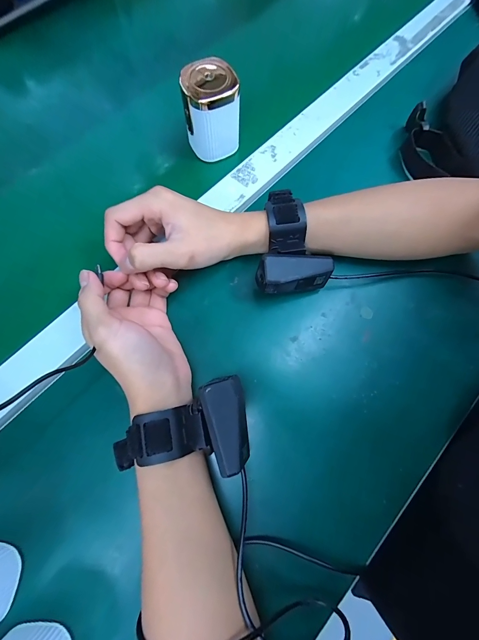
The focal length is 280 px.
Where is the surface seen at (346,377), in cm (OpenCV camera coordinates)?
(10.2, 5.4, 27.1)

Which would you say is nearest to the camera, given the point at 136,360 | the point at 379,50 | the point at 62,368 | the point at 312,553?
the point at 136,360

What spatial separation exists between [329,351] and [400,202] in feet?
0.50

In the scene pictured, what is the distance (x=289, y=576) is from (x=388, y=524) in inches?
3.55

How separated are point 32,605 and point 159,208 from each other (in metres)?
0.32

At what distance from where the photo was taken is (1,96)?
0.48m

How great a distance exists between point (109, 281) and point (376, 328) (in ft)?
0.84

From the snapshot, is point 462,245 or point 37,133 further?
point 37,133

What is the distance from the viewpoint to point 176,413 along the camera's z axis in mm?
212

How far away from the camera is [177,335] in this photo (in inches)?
10.68

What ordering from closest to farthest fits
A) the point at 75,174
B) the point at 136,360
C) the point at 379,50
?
the point at 136,360 → the point at 379,50 → the point at 75,174

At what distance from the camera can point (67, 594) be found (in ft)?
0.75

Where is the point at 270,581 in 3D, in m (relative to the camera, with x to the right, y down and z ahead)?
(0.024, 0.203, 0.221)

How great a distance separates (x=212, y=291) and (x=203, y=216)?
75mm

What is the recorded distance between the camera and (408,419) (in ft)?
0.86

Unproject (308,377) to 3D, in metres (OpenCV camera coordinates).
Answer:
(0.066, 0.055, 0.273)

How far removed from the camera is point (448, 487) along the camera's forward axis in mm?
239

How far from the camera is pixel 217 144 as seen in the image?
12.59 inches

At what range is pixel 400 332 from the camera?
11.20 inches

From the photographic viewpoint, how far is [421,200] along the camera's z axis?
0.26 meters

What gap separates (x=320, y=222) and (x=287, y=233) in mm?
31

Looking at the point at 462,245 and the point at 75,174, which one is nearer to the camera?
the point at 462,245
